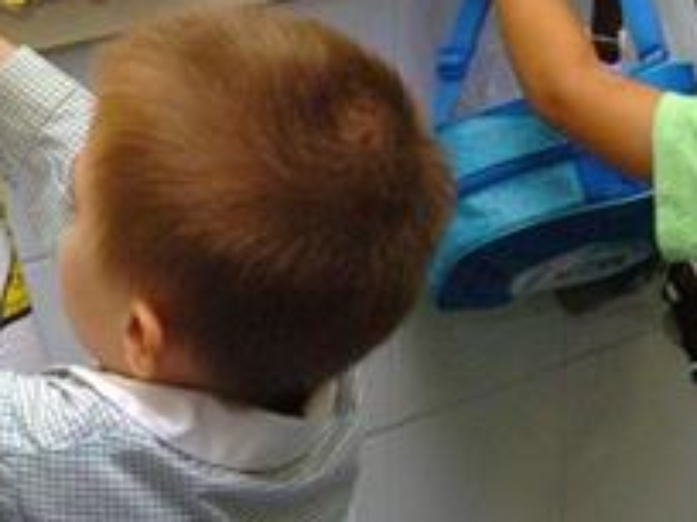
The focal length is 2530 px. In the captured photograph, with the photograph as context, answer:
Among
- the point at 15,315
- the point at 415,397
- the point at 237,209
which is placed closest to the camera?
the point at 237,209

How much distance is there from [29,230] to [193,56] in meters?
0.38

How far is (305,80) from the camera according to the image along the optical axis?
3.92 ft

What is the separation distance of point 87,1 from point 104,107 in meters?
0.31

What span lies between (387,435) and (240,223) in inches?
25.3

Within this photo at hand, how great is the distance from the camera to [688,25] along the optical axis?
6.14 ft

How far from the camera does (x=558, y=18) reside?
5.29 feet

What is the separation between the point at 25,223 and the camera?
1545mm

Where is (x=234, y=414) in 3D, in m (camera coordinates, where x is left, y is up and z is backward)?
(0.06, -0.08, -1.25)

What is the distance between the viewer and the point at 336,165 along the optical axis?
46.9 inches

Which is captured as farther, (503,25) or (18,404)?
(503,25)

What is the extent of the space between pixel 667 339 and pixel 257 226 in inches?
35.0

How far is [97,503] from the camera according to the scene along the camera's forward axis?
1.23 meters

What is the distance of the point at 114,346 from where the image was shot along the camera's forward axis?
1.25 m

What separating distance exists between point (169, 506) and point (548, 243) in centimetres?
51

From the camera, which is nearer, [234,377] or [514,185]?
[234,377]

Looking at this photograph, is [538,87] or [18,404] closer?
[18,404]

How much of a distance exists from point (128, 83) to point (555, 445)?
814mm

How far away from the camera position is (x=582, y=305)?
192cm

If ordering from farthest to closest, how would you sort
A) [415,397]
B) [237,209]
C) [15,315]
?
[415,397] > [15,315] > [237,209]

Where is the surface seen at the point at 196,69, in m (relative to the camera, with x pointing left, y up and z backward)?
(0.07, 0.09, -1.19)

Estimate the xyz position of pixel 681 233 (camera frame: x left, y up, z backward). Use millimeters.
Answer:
(-206, 17, -1555)

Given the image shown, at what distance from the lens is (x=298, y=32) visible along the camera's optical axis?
1.22 meters
